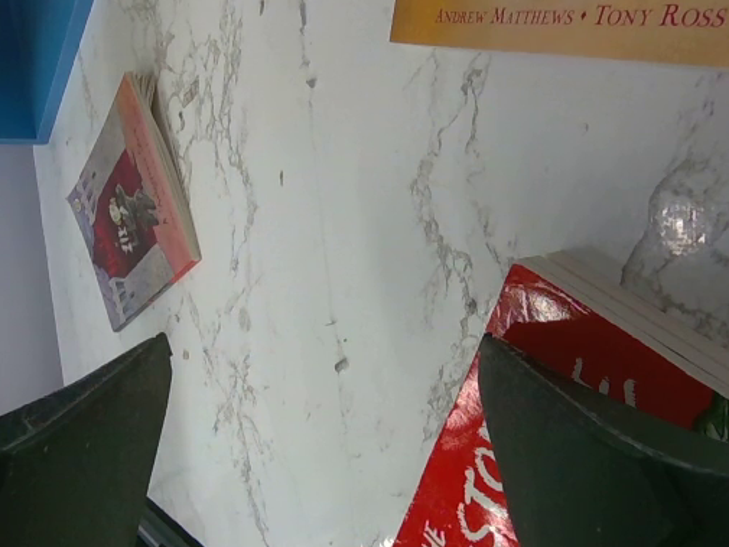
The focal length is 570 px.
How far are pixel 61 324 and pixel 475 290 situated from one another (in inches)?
24.75

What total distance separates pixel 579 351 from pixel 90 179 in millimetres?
424

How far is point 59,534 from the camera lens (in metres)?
0.085

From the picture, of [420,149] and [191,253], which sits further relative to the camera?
[191,253]

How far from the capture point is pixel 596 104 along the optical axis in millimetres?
145

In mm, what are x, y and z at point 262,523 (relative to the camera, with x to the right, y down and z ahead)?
(-58, 142, 317)

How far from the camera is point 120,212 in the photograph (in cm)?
40.8

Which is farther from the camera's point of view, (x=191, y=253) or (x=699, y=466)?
(x=191, y=253)

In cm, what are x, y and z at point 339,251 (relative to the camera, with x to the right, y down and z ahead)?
(-1.0, -0.9, 23.2)

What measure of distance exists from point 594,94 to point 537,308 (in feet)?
0.185

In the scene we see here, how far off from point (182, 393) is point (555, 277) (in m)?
0.311

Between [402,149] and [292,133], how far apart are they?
0.068 m

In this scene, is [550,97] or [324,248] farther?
[324,248]

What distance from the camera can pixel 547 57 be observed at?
0.153 m

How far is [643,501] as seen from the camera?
0.238ft

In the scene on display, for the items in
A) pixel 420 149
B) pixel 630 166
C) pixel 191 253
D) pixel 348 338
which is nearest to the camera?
pixel 630 166

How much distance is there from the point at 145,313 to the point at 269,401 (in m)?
0.179

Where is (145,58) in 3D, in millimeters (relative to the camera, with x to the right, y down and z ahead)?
(-146, -143, 366)

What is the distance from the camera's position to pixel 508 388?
0.409 ft

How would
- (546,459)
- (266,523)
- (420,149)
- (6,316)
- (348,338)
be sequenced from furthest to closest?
(6,316), (266,523), (348,338), (420,149), (546,459)

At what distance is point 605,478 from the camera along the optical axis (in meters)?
0.082

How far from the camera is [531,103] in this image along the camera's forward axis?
15.9 cm

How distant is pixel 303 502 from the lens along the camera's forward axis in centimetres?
27.9
